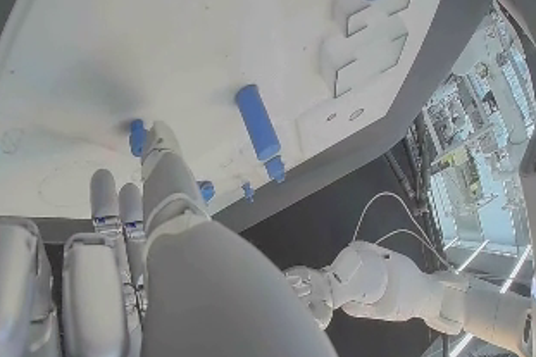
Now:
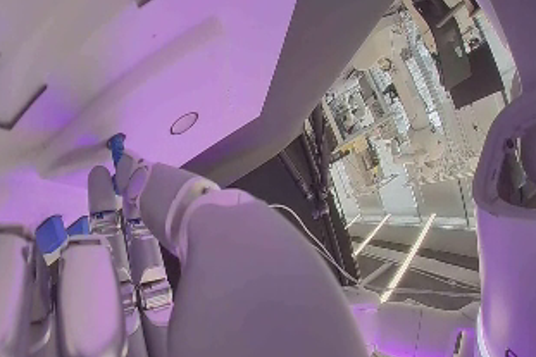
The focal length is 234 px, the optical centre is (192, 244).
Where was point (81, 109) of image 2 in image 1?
[332, 98]
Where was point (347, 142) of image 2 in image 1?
[447, 153]
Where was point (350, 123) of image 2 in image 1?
[450, 133]
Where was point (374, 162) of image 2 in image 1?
[474, 179]
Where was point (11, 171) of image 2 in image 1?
[291, 118]
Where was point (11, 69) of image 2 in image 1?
[349, 81]
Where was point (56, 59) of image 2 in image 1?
[356, 82]
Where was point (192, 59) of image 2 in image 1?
[371, 84]
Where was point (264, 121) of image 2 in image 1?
[385, 121]
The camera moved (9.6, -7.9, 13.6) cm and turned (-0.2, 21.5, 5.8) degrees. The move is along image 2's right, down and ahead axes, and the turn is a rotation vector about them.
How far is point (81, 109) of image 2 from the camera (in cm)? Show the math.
Match in image 1: (332, 98)
Lens distortion: too large to triangulate
Depth by eye ≈ 9.0 cm
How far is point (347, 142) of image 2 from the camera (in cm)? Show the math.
Match in image 1: (447, 153)
Lens distortion: too large to triangulate
Depth by eye ≈ 279.4 cm
